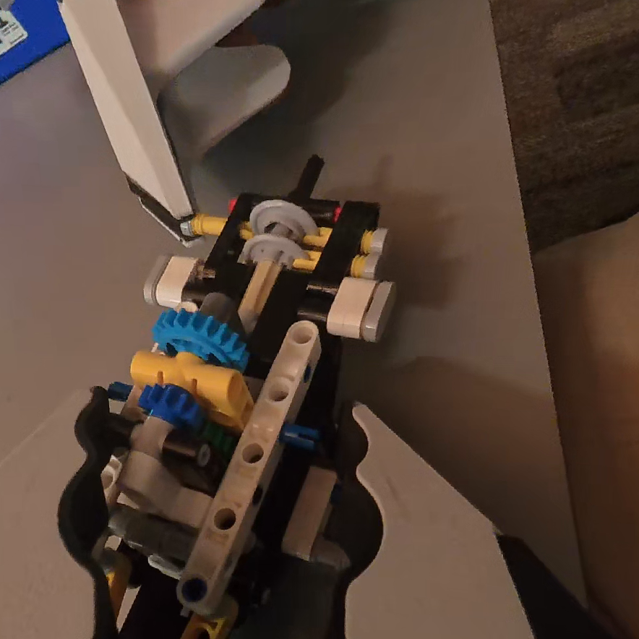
Find the distance between the grey table near (1,217) and the camera. Measure in mm. Reply in plain English. By my estimate, the grey table near (1,217) is 300 millimeters from the camera.
I'd like the distance from the camera to pixel (52,167). Measure in mm. Reply in plain English. Pixel (52,167) lies at roughly 305 millimeters from the camera.
Give me the range from the camera to the lego model near (234,405). Measure in mm. Reply in plain English. The picture puts the lego model near (234,405) at a depth of 121 millimeters.
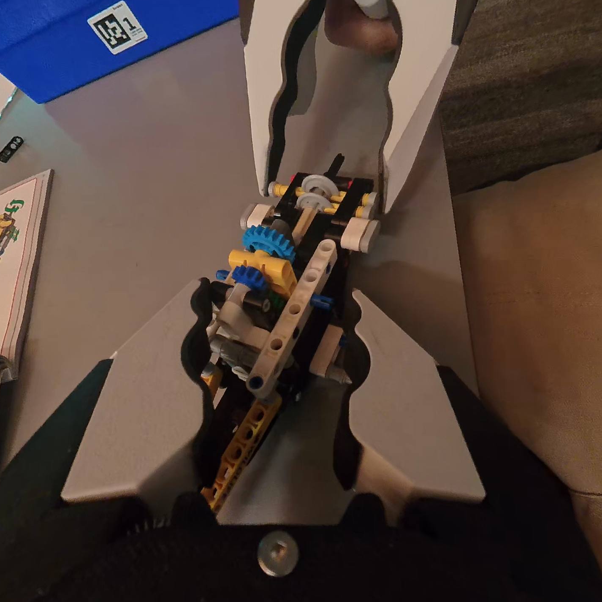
Find the distance between the grey table near (141,179) and the camera. Measure in mm. Reply in plain English. By my estimate, the grey table near (141,179) is 263 millimeters from the camera.
I'd like the distance from the camera to pixel (504,451). Measure in mm. Reply in plain English. Pixel (504,451) lies at roughly 70 millimeters from the camera.
Give me the range from the camera to pixel (329,256). Measure in mm. Reply in plain English. The picture puts pixel (329,256) at a depth of 142 millimeters.
